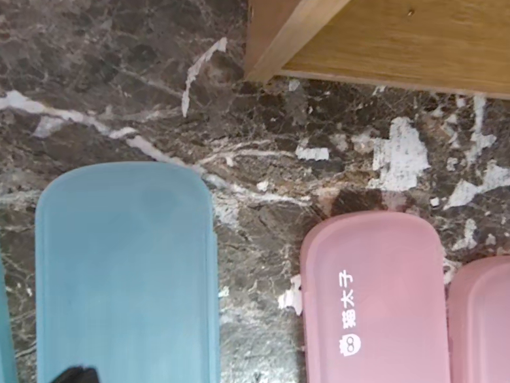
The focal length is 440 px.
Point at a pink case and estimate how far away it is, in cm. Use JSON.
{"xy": [372, 256], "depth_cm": 22.0}
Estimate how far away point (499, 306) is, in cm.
23.6
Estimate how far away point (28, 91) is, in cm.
20.1
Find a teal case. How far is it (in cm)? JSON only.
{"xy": [123, 218], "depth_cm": 19.4}
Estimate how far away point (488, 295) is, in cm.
23.4
